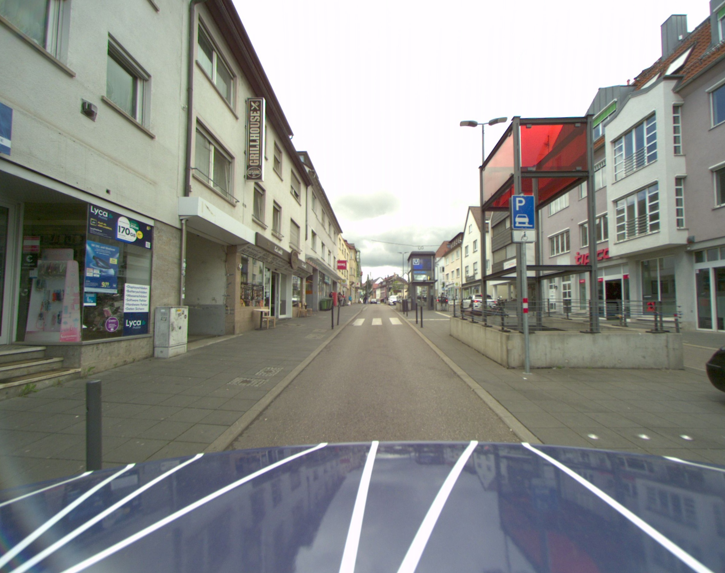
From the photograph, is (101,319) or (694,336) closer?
(101,319)

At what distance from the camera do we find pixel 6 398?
12.8 feet

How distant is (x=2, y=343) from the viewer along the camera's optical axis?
4801mm

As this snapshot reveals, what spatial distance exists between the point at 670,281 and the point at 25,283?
2183 centimetres

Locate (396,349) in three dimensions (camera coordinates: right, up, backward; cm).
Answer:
(101, -185, -845)

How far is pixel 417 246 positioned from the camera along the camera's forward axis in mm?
38023

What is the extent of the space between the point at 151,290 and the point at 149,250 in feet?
2.76

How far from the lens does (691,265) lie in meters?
11.3

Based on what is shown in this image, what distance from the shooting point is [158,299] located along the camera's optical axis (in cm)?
653

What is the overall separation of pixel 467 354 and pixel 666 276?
1354 centimetres

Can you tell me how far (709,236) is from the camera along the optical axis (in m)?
10.4

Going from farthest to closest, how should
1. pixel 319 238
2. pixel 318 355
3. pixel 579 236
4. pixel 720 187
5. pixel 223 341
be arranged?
1. pixel 319 238
2. pixel 579 236
3. pixel 720 187
4. pixel 223 341
5. pixel 318 355

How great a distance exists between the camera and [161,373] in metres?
5.75

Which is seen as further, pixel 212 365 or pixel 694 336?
pixel 694 336

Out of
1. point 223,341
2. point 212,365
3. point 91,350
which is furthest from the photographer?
point 223,341

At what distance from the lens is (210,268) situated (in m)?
9.95

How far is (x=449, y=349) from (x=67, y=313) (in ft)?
26.8

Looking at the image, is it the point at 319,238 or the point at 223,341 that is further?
the point at 319,238

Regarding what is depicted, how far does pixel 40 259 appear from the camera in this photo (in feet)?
17.0

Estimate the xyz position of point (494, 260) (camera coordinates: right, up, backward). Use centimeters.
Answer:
(1467, 279, -3186)

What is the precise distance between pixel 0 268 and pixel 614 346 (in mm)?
10304

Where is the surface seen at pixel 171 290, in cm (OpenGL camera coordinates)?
(-437, -10, -695)

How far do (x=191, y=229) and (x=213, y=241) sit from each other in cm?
132
